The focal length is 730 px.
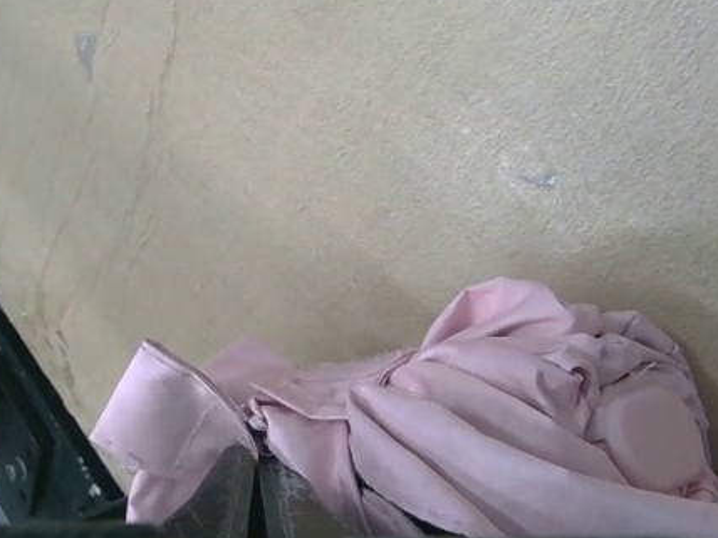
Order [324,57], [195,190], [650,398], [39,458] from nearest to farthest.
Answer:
[650,398]
[324,57]
[195,190]
[39,458]

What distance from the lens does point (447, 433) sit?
0.392 ft

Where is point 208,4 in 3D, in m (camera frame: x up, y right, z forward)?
(0.079, -0.045, 0.212)

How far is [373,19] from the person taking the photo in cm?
17.3

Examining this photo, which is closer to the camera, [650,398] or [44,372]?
[650,398]

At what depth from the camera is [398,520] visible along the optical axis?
0.116 m

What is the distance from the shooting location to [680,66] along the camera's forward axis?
0.132 m

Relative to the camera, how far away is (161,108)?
240mm

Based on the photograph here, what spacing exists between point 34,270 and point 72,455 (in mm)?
95

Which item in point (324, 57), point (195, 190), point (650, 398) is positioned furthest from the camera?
point (195, 190)

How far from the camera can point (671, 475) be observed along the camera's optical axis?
0.123 metres

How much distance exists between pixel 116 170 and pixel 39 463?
7.51 inches

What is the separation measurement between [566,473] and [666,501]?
0.54 inches

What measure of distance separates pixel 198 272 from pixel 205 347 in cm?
2.8

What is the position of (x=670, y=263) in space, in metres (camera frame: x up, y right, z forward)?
(0.001, 0.056, 0.141)

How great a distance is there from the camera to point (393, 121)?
0.176 meters

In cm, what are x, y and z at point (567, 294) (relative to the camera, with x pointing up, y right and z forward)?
(-0.5, 4.2, 15.6)

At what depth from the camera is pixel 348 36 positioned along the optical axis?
7.05 inches

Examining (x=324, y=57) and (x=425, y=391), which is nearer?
(x=425, y=391)

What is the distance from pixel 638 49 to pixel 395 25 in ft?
0.182

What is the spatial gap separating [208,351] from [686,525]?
6.96 inches

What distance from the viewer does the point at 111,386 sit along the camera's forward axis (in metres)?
0.313

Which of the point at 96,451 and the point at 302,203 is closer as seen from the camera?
the point at 302,203
